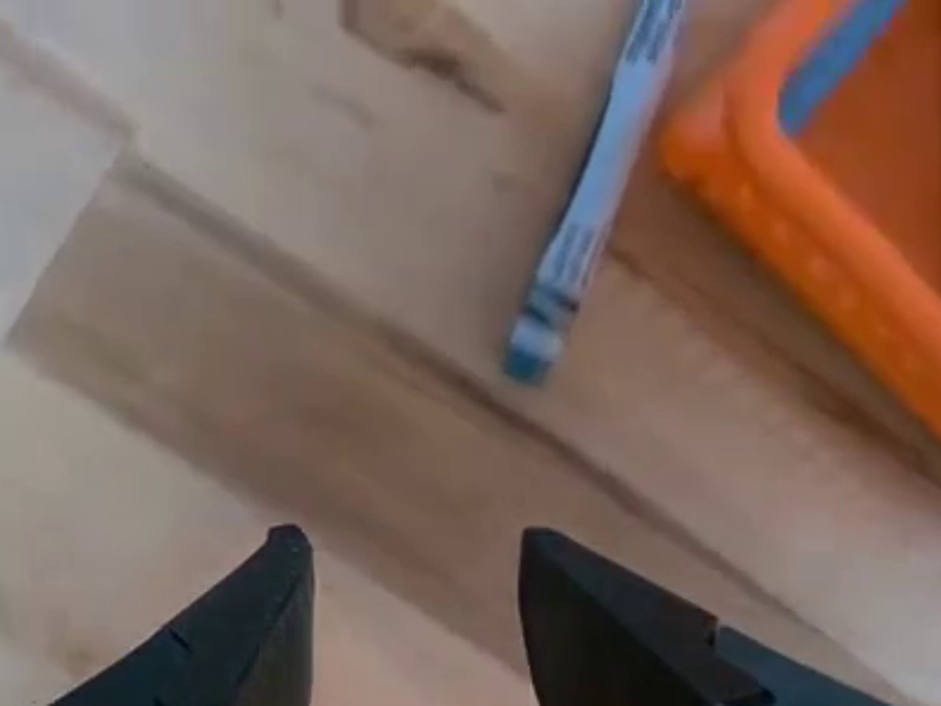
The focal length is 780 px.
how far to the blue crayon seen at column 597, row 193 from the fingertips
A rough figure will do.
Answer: ~0.06 m
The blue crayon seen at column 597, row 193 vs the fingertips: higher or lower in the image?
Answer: higher
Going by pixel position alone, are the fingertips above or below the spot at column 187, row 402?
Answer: below
